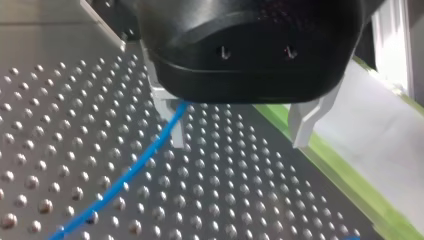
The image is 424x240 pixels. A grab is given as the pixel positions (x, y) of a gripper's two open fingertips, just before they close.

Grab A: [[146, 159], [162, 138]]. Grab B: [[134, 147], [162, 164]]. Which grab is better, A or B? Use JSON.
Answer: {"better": "B", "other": "too_narrow"}

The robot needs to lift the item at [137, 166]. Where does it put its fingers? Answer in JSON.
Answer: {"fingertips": [[131, 151], [160, 168]]}

